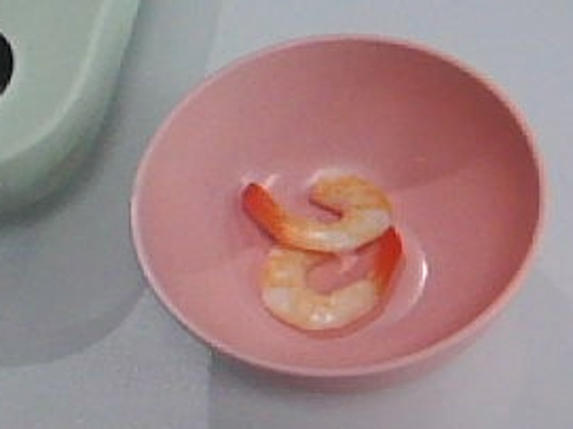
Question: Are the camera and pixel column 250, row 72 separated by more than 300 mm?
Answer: yes

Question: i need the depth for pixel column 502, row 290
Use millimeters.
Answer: ~317 mm

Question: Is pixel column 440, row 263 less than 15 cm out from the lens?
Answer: no

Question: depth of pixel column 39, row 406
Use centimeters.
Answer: ~37.6 cm

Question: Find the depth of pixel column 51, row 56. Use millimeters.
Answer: ~385 mm

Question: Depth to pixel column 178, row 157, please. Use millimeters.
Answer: ~365 mm

